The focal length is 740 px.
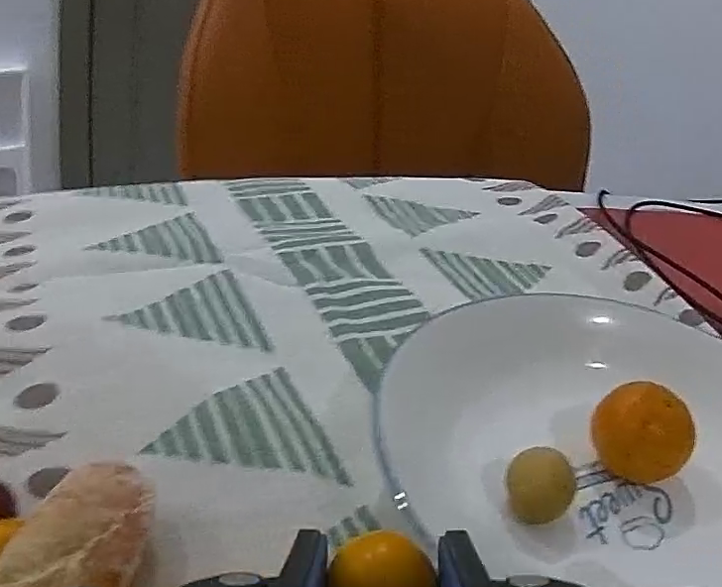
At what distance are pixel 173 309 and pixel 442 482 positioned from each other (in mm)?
165

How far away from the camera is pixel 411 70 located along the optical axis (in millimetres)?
793

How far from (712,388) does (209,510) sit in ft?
0.743

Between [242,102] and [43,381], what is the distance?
0.427m

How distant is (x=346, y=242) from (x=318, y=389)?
13.7 cm

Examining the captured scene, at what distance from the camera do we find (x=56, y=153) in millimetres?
1579

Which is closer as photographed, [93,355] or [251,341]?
[93,355]

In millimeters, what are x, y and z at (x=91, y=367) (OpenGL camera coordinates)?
(-115, -30, -300)

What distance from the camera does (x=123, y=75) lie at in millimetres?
1560

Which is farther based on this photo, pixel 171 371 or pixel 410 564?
pixel 171 371

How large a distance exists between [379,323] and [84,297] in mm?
146

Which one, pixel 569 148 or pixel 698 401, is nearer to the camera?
pixel 698 401

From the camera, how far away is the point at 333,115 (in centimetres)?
75.5

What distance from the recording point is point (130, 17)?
1.501m

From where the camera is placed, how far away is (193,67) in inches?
24.73

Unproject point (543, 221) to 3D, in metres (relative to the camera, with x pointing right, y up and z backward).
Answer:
(0.123, 0.050, -0.488)

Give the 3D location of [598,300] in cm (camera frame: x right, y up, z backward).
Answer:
(11.2, -0.2, -33.6)

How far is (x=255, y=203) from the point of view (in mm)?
472

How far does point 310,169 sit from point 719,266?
1.327 ft

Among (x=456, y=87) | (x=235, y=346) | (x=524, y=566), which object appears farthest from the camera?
(x=456, y=87)

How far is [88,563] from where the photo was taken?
0.642ft

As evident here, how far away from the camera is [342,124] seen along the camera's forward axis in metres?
0.765

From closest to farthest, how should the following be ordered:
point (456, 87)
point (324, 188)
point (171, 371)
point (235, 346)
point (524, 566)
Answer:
point (524, 566)
point (171, 371)
point (235, 346)
point (324, 188)
point (456, 87)
